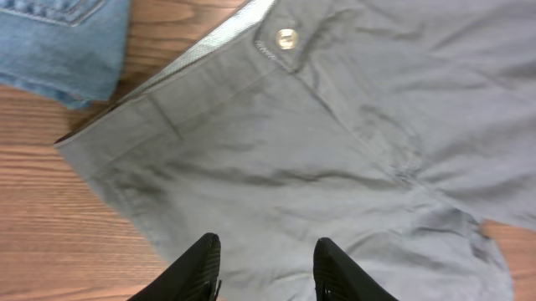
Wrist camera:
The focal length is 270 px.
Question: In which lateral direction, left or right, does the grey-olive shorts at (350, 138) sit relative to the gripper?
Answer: right

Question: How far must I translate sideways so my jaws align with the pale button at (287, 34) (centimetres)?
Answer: 1.6 centimetres right

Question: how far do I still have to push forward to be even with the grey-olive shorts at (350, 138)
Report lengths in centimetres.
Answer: 17.7 centimetres

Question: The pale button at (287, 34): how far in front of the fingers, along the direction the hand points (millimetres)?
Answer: 173 millimetres

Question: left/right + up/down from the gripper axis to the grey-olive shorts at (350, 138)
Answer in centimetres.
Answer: 8.1 centimetres right, then 3.5 centimetres down

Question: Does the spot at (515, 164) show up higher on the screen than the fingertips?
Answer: yes

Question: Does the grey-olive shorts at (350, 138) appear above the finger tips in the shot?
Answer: yes

